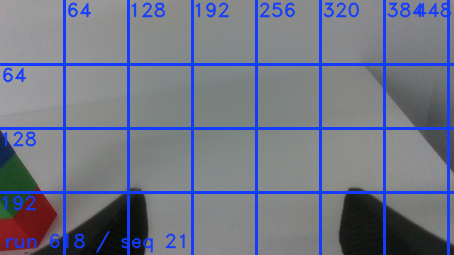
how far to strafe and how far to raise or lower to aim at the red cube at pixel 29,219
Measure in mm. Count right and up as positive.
-226, -148
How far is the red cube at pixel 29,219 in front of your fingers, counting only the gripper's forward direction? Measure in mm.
199
